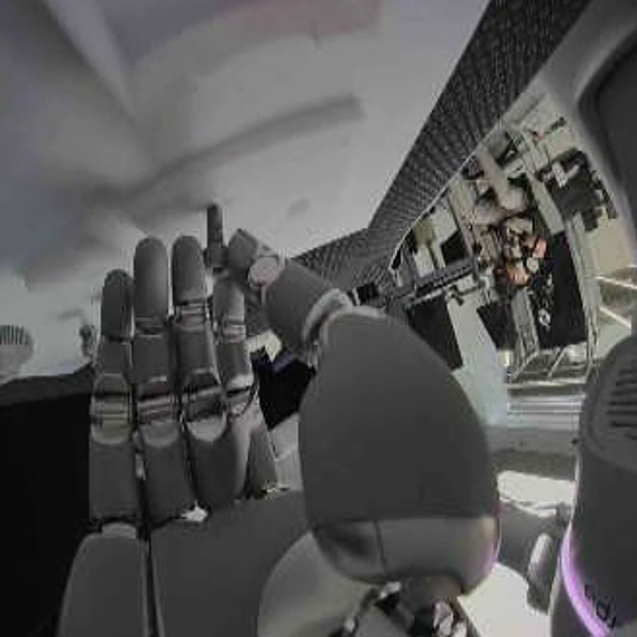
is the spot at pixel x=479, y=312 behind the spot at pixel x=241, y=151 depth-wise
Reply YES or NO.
YES
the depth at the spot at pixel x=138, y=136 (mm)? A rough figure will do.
The camera is 62 millimetres from the spot at pixel x=138, y=136.
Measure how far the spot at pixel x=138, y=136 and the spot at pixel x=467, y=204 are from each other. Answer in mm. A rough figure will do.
2762 millimetres or so.
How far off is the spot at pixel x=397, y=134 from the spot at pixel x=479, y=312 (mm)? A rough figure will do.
Somewhere around 3699 millimetres.
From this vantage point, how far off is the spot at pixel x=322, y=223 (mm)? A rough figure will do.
199 millimetres or so.
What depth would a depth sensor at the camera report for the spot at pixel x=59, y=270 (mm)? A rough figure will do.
85 millimetres.
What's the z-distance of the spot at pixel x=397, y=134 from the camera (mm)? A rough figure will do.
About 130 millimetres from the camera.
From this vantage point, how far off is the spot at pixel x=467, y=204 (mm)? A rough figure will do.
Roughly 2229 millimetres from the viewpoint.
